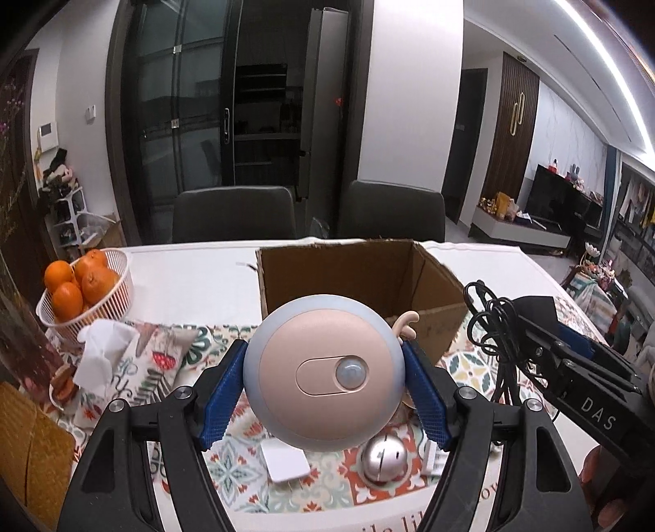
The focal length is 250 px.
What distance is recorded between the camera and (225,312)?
413 mm

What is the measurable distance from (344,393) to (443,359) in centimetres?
34.6

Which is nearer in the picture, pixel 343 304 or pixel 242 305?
pixel 343 304

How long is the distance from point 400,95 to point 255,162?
2.25 m

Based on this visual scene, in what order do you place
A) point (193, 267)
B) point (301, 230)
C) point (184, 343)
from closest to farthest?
1. point (184, 343)
2. point (193, 267)
3. point (301, 230)

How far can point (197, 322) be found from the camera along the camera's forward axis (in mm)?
388

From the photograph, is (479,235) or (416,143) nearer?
(416,143)

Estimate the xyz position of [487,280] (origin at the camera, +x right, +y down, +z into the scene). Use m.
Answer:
(0.424, 0.006, 0.556)

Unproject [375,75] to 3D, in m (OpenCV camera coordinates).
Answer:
(0.268, -1.068, 0.983)

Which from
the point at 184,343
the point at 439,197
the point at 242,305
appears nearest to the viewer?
the point at 184,343

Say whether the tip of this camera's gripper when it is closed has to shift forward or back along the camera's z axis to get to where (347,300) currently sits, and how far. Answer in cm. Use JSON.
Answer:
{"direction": "back", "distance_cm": 2.6}

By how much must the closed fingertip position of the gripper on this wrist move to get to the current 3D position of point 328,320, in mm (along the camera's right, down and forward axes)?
(2, -19, -37)

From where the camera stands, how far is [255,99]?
8.142 feet

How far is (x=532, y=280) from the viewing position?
1.896 feet

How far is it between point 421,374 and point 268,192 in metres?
0.65

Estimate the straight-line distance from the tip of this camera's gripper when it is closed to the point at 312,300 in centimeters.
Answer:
3.8

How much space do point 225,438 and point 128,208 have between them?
1685 mm

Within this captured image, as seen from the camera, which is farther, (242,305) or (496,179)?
(496,179)

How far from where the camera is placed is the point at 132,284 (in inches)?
16.79

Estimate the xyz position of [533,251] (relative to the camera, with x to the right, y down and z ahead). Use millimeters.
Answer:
(2609, -341, 2335)

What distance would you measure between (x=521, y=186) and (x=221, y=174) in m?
3.18

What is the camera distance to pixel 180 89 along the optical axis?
942mm

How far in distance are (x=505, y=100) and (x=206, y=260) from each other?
9.843 ft

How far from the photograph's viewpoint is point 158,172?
122.5 centimetres

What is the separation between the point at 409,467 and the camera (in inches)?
8.84

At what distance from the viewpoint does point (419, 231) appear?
0.82m

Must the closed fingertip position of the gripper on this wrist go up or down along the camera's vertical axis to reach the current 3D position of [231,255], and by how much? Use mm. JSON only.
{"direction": "up", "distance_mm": 87}
